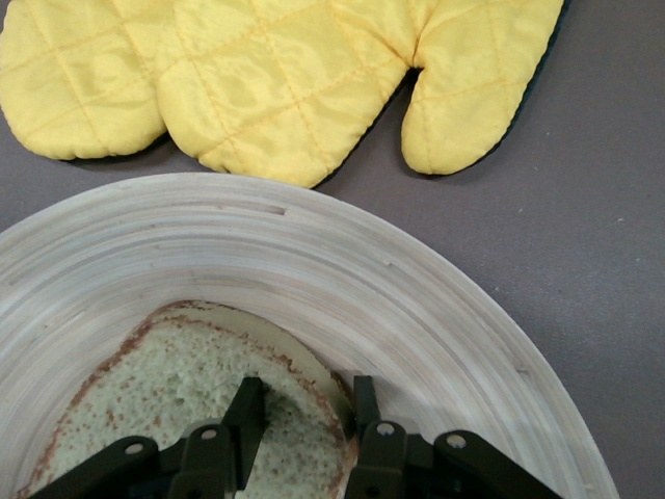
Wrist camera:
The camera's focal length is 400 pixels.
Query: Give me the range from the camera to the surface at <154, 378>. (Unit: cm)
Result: Roughly 14.8 centimetres.
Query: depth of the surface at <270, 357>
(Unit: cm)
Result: Roughly 14.7 centimetres.
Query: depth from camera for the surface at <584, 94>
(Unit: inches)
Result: Roughly 7.2 inches.
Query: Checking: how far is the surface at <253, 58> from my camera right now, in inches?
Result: Roughly 6.7 inches.
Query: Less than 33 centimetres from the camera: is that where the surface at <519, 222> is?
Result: Yes.
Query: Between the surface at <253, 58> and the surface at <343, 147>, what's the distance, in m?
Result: Roughly 0.053 metres.
